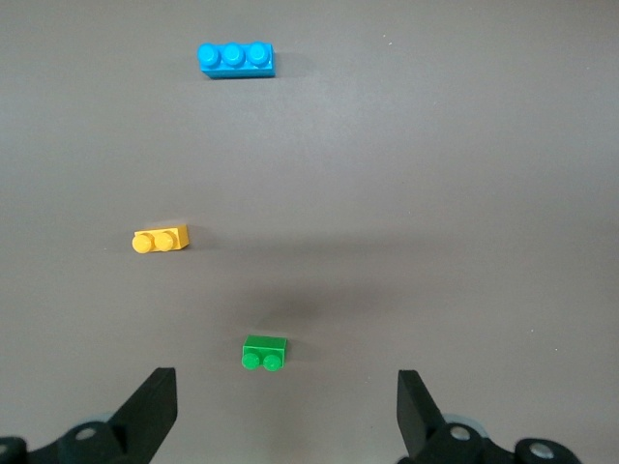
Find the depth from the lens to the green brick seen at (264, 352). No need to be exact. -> 56 centimeters.
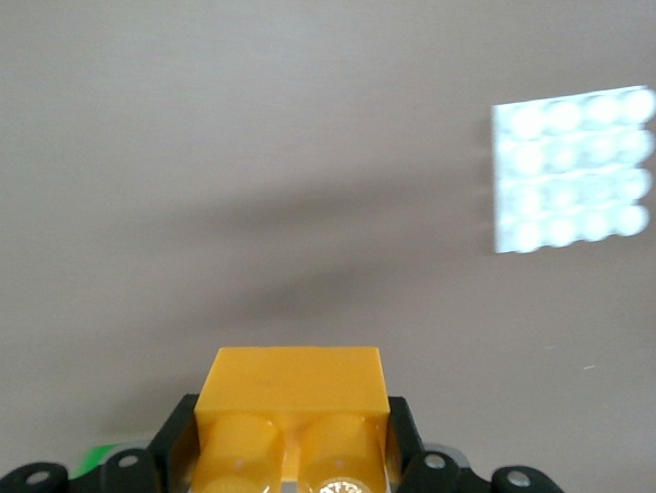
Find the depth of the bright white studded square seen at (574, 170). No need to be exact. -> 38 centimeters.
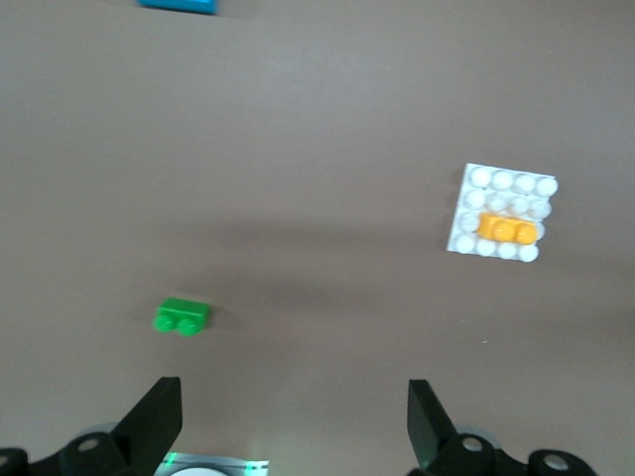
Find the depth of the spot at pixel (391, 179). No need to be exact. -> 54 centimeters.
